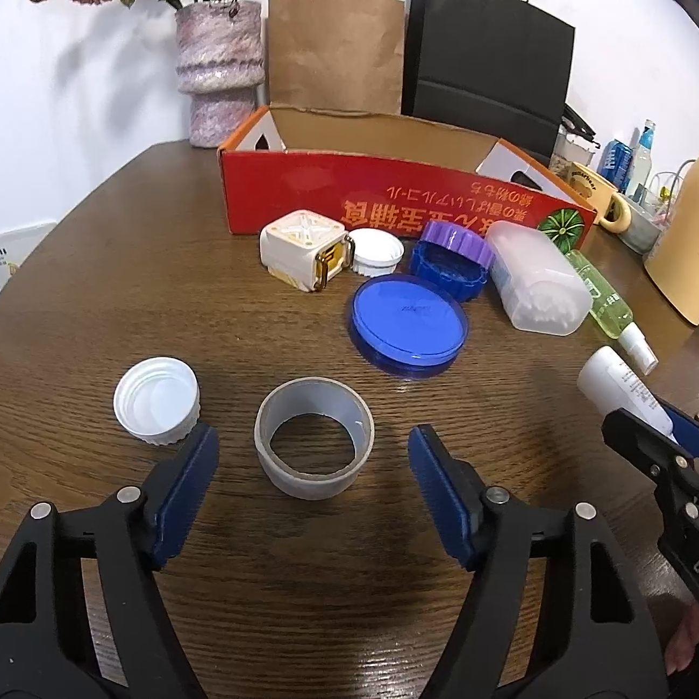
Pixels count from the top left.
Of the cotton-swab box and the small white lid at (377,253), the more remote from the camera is the small white lid.
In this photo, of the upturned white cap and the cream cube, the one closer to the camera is the upturned white cap.
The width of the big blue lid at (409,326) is 6 cm.
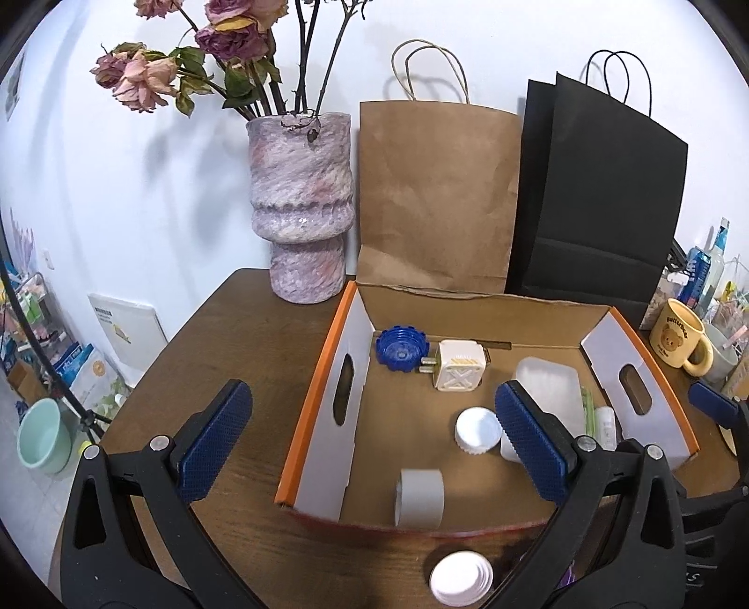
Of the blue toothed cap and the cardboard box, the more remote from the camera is the blue toothed cap.
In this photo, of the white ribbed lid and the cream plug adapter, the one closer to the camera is the white ribbed lid.
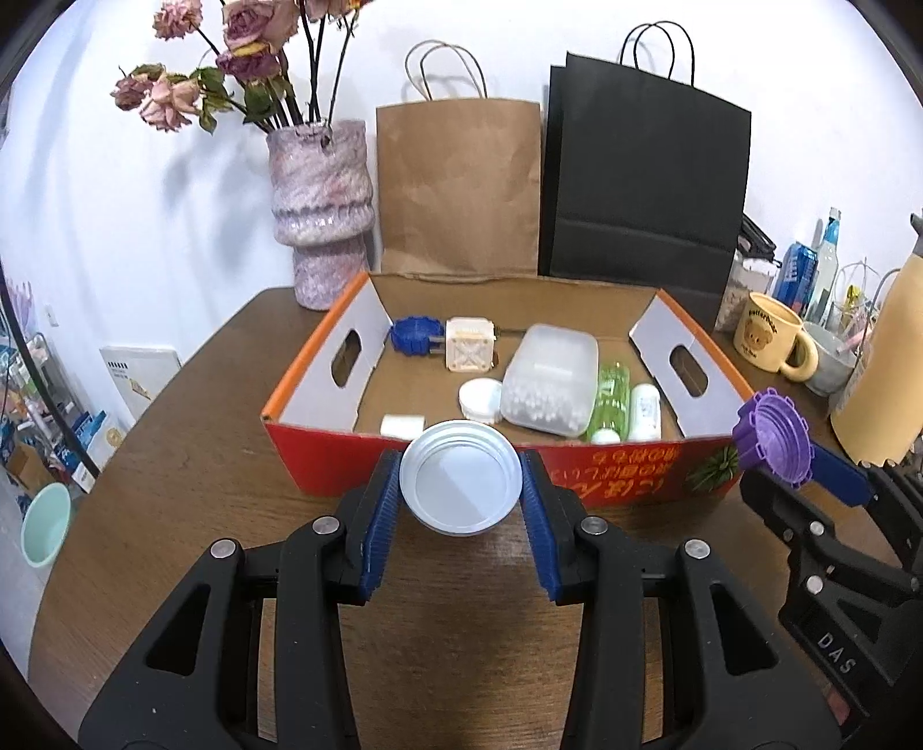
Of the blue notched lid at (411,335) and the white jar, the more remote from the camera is the blue notched lid.
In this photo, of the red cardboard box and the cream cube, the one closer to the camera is the red cardboard box.
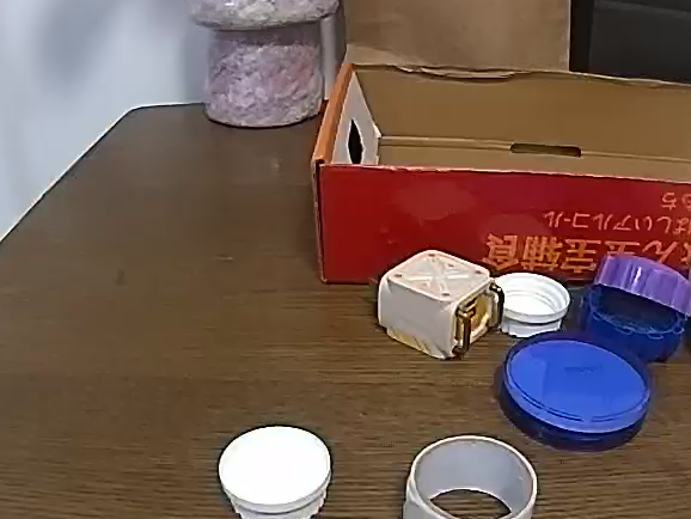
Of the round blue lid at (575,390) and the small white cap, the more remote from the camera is the small white cap.
